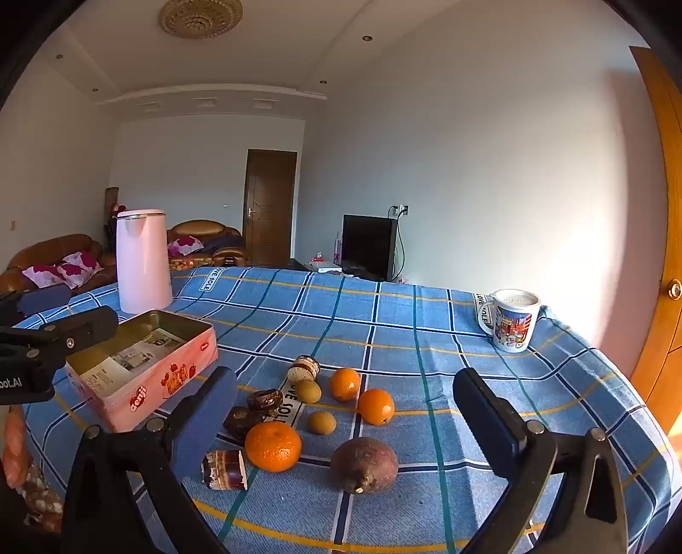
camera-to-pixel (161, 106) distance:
2.5m
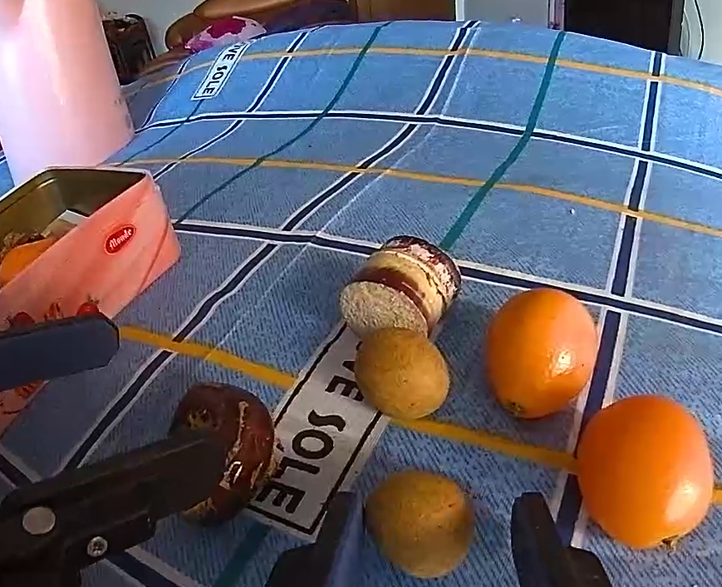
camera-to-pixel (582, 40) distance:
0.3m
